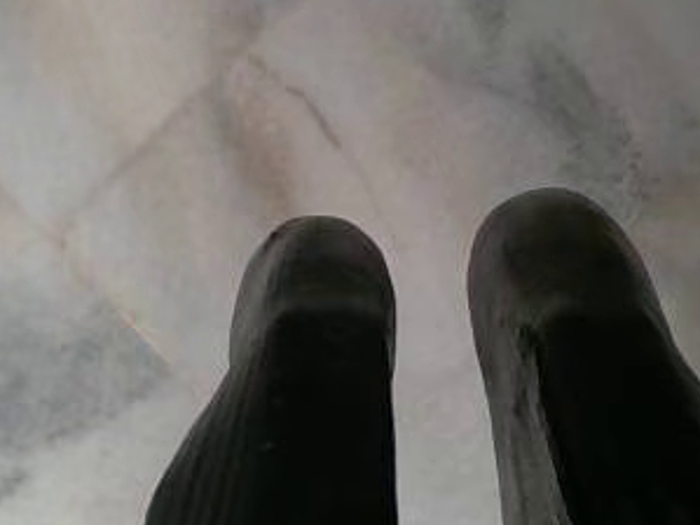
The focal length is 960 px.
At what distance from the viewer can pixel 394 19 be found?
2.276ft

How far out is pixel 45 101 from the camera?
73.5 cm

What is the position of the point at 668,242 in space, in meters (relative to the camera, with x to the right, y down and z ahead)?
(0.216, -0.013, 0.656)

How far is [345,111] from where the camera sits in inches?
27.42

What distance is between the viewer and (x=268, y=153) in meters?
0.704

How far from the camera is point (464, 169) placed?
68.0 cm

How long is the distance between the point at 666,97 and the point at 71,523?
1.717 feet

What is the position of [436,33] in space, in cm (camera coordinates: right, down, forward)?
(6.1, -16.3, 68.8)

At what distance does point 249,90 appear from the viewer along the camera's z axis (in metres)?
0.709

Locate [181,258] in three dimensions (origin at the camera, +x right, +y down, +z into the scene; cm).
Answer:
(-12.4, -0.2, 71.2)

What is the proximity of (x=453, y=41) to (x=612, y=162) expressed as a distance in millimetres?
141

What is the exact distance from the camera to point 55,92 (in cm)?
73.4

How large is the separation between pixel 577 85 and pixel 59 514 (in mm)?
485

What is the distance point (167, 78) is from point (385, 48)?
0.164 meters

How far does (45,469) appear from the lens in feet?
2.377

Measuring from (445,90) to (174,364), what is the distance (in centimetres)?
27.8

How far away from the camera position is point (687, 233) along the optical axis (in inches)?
25.76

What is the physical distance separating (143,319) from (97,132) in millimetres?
145
